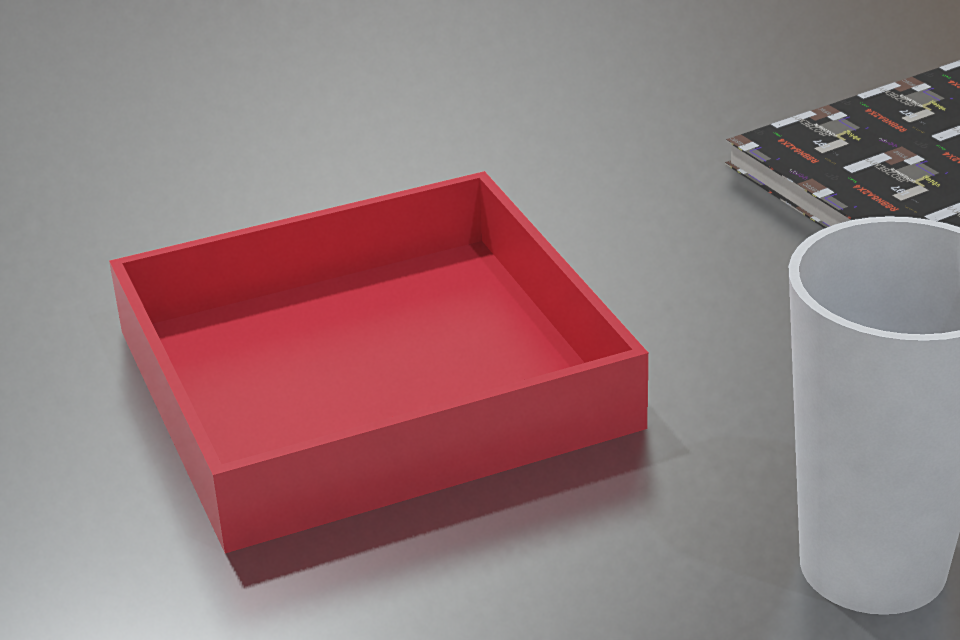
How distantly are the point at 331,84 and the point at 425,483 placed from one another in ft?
1.071

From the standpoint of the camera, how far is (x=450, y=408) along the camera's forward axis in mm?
601

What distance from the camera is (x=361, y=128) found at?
84.4 cm

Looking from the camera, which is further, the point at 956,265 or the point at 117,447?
the point at 117,447

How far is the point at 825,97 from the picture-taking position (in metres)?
0.853

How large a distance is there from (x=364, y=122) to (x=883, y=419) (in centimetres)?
40.0

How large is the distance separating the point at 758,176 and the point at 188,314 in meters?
0.258

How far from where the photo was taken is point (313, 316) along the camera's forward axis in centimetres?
70.6

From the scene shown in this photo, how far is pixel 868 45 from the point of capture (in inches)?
35.40

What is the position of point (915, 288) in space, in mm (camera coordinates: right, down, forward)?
(134, -10, 550)

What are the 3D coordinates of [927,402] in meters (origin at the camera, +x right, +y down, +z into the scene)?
(0.126, 0.023, 0.503)

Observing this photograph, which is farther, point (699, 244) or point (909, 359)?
point (699, 244)

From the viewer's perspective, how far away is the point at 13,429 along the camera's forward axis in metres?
0.656

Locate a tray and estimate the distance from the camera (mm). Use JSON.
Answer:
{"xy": [372, 353], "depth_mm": 683}

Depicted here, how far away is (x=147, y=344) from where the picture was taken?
25.38 inches

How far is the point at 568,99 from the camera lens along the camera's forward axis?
0.862 m

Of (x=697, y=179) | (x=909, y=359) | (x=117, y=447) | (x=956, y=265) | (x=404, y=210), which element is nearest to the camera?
(x=909, y=359)

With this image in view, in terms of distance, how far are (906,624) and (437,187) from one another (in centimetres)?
27.2
